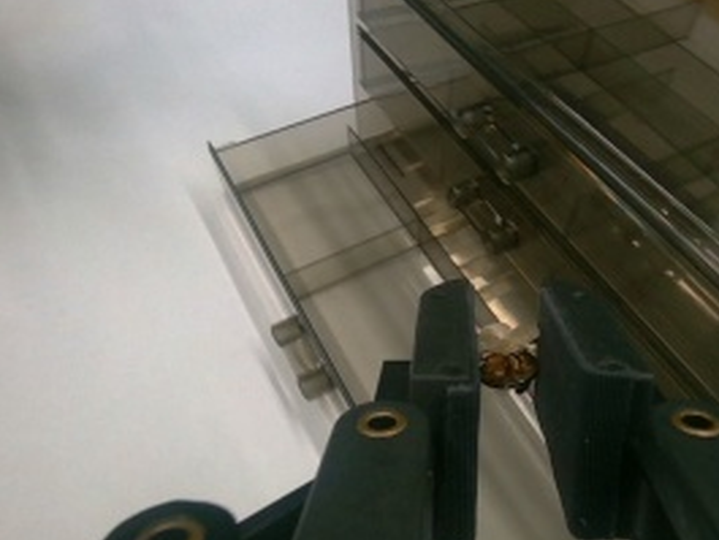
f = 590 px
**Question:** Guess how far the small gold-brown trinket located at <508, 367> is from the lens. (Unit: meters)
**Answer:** 0.089

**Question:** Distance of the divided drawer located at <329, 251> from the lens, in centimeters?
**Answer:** 27.6

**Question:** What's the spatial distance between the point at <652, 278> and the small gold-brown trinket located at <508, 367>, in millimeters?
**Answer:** 84

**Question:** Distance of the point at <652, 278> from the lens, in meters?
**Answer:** 0.150

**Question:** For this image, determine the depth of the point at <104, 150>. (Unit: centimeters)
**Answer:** 32.9

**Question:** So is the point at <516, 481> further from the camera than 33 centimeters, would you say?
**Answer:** no

